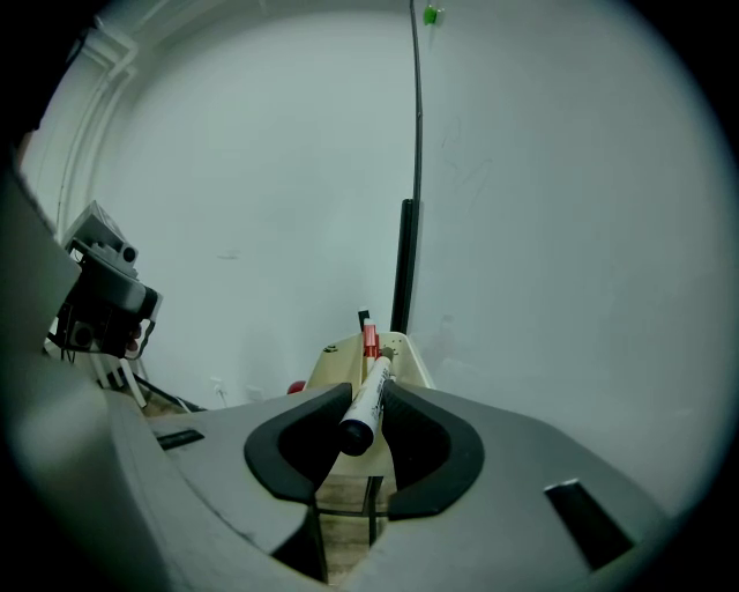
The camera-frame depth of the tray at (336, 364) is 0.181 m.
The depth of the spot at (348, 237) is 0.566 m.
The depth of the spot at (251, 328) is 0.608 m.
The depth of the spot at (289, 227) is 0.551 m.
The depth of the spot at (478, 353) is 0.074 m.
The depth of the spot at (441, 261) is 0.122 m.
